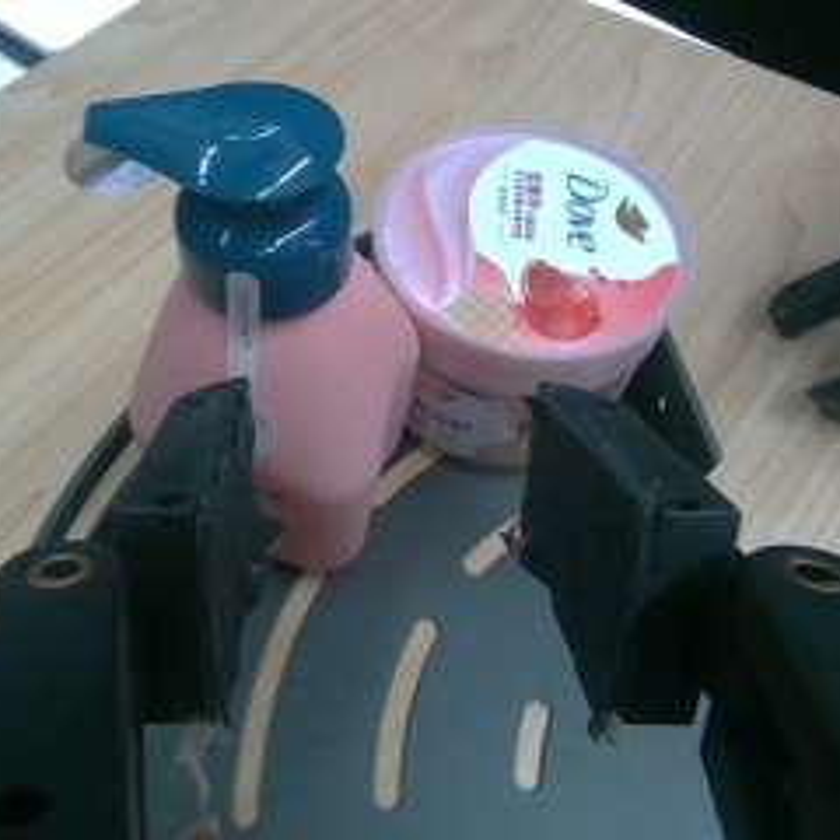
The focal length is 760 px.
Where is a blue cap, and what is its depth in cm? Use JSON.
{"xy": [243, 141], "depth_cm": 14.2}
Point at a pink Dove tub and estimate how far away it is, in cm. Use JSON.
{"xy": [530, 236], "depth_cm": 23.1}
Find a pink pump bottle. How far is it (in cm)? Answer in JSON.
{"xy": [281, 316], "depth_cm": 16.2}
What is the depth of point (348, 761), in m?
0.22
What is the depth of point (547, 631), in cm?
24.0
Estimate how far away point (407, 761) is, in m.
0.22
